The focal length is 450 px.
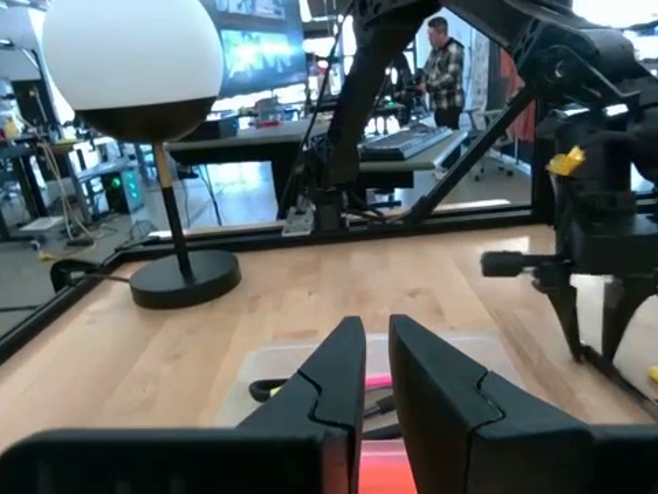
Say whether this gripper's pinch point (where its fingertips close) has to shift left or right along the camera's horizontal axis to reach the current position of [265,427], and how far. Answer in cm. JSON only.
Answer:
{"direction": "left", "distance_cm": 1.9}

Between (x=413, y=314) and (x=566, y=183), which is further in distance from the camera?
(x=413, y=314)

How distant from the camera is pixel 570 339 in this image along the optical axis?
39.3 cm

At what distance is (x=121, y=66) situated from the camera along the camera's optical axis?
18.80 inches

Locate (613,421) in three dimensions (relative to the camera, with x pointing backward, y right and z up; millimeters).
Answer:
(-321, 209, -129)

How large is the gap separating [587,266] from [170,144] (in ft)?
4.010

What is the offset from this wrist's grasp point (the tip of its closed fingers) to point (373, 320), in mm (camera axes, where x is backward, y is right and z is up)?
(-396, 40, -63)

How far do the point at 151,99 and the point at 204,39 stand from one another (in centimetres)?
10.2

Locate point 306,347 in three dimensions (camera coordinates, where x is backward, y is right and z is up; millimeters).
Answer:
(-457, -23, -104)

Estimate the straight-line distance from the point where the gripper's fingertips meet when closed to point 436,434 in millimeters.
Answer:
39

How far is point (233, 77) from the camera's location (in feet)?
4.257

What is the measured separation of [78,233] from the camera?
4.007 m

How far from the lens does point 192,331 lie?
523 millimetres

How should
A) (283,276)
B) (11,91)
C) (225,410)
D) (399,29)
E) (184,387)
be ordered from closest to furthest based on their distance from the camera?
(225,410)
(184,387)
(399,29)
(283,276)
(11,91)

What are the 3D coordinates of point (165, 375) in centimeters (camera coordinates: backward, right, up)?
(-44.1, -16.4, -12.8)

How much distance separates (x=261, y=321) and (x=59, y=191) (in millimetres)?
4321

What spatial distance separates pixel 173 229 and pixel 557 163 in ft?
1.587

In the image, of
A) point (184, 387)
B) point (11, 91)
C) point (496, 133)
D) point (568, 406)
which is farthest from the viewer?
point (11, 91)

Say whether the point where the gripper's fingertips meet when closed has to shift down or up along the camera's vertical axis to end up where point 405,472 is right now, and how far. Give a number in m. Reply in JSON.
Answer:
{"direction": "down", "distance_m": 0.125}

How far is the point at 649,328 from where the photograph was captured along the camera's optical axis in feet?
1.408

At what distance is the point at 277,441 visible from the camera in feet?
0.116

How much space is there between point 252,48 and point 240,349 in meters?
1.190

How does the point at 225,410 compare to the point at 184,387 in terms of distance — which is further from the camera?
the point at 184,387

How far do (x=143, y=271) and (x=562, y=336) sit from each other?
1.833ft

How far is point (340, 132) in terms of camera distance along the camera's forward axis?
654 millimetres

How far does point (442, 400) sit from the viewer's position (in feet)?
0.227

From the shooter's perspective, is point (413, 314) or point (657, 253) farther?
point (413, 314)
